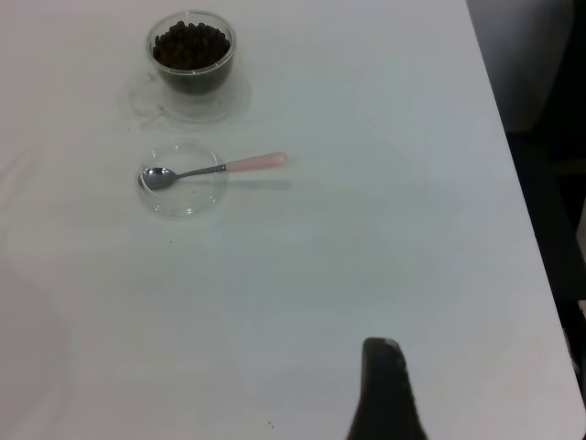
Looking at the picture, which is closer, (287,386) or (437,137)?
(287,386)

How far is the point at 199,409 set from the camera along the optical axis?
0.438m

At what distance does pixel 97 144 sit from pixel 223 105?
0.133 m

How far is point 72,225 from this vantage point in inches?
20.34

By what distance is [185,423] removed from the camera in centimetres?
43.3

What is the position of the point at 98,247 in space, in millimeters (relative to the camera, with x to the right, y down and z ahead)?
(-171, 20, 506)

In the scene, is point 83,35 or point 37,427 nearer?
point 37,427

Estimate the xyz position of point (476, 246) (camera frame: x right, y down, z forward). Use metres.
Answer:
(0.171, 0.019, 0.508)

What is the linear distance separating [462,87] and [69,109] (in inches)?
16.29

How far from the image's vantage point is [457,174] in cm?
54.5

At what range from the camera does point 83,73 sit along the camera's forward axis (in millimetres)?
605

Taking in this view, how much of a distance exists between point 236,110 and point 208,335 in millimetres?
242

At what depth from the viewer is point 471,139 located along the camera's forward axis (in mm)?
565

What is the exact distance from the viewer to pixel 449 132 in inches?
22.41

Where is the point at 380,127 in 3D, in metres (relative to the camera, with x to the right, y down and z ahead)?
(0.095, -0.100, 0.572)

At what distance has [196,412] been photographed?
0.437 meters

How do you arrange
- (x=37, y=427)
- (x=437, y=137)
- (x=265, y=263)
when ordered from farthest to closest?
1. (x=437, y=137)
2. (x=265, y=263)
3. (x=37, y=427)

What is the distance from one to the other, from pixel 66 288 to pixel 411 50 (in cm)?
43.5

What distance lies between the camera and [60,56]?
24.30 inches

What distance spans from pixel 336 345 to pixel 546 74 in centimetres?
79.2

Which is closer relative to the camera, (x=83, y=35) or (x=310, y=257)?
(x=310, y=257)

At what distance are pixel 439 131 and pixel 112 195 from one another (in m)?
0.331

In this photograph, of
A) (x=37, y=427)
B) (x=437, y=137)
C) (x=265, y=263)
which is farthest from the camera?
(x=437, y=137)
